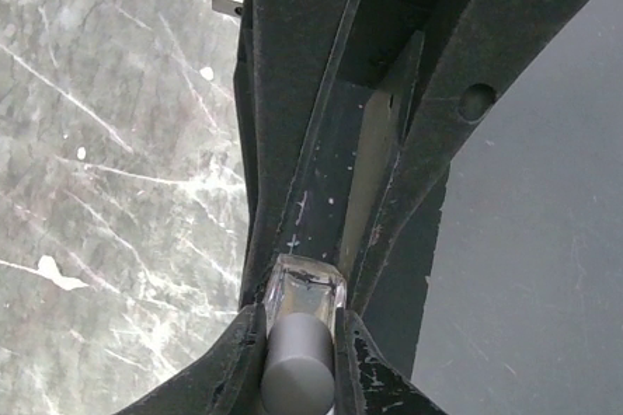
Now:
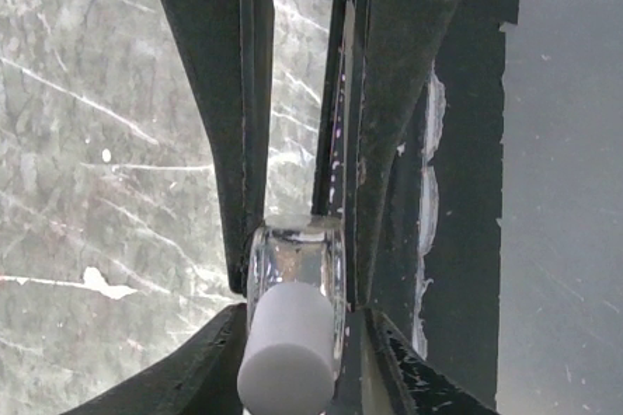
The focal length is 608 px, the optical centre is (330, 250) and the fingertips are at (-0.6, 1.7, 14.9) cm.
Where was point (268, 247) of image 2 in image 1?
[285, 281]
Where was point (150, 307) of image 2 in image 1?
[98, 303]
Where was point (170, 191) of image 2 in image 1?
[136, 198]
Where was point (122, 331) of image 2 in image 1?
[67, 321]
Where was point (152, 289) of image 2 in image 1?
[103, 286]
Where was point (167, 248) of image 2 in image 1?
[124, 251]
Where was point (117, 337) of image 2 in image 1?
[61, 326]
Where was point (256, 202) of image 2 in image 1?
[283, 242]
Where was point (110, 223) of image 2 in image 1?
[73, 217]
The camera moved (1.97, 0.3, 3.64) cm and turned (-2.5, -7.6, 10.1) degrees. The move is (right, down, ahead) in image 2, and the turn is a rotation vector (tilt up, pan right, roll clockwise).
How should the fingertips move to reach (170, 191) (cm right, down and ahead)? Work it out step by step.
In image 1: (136, 198)
Lens distortion: small
Without the rotation = (136, 198) rotated by (2.5, 7.6, -10.1) degrees = (213, 200)
Shift in x = 213 - 170 = 43 px
Pixels from centre = 213 - 330 = -117 px
Depth = (focal length × move right - pixels from centre × move ahead) / shift = (608 × 1.97 - (-117) × 3.64) / 43 = (1197.76 - (-425.88)) / 43 = 1623.64 / 43 = 37.8 cm
Right of the camera = (x - centre x) × depth / focal length = (170 - 330) × 37.8 / 608 = -9.9 cm
Down from the camera = (y - centre y) × depth / focal length = (191 - 250) × 37.8 / 608 = -3.7 cm
From the fingertips = (right, down, depth) - fingertips = (-9.9, -3.7, 37.8) - (-0.6, 1.7, 14.9) = (-9.3, -5.4, 22.9) cm
Would the fingertips close on that exact spot? no
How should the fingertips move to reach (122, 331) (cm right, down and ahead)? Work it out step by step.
In image 1: (67, 321)
Lens distortion: small
Without the rotation = (67, 321) rotated by (2.5, 7.6, -10.1) degrees = (172, 328)
Shift in x = 172 - 122 = 50 px
Pixels from centre = 172 - 330 = -158 px
Depth = (focal length × move right - pixels from centre × move ahead) / shift = (608 × 1.97 - (-158) × 3.64) / 50 = (1197.76 - (-575.12)) / 50 = 1772.88 / 50 = 35.5 cm
Right of the camera = (x - centre x) × depth / focal length = (122 - 330) × 35.5 / 608 = -12.1 cm
Down from the camera = (y - centre y) × depth / focal length = (331 - 250) × 35.5 / 608 = 4.7 cm
From the fingertips = (right, down, depth) - fingertips = (-12.1, 4.7, 35.5) - (-0.6, 1.7, 14.9) = (-11.5, 3.0, 20.6) cm
Would the fingertips close on that exact spot? no
